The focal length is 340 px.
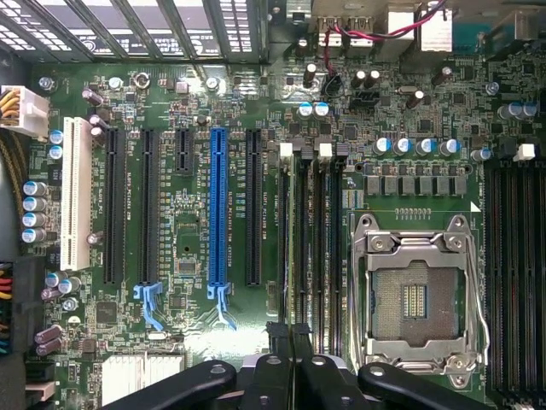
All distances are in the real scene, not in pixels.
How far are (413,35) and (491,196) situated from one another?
0.106 meters

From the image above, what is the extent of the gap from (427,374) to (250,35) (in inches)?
8.45

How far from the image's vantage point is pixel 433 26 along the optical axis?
17.6 centimetres

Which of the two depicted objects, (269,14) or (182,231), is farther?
(182,231)

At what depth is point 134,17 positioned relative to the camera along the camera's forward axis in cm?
16.0

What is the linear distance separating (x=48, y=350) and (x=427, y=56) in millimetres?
269

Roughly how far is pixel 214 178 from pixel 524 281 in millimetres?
195

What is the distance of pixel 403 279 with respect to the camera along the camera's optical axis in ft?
0.648

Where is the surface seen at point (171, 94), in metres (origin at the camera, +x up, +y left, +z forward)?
(0.069, 0.061, 0.203)

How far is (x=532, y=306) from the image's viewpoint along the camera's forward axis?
199mm

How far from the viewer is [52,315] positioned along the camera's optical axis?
0.197m

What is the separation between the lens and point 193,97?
0.203 m

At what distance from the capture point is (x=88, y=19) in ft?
0.528

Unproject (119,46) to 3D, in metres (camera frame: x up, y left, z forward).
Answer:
(0.092, 0.086, 0.188)

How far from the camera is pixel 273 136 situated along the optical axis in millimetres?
203

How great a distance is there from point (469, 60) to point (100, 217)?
0.245m

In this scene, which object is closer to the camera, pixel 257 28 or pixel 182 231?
pixel 257 28

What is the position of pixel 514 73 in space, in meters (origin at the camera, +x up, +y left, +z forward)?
(0.084, -0.150, 0.206)

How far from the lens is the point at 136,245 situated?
0.200m

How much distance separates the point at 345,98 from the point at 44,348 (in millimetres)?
227
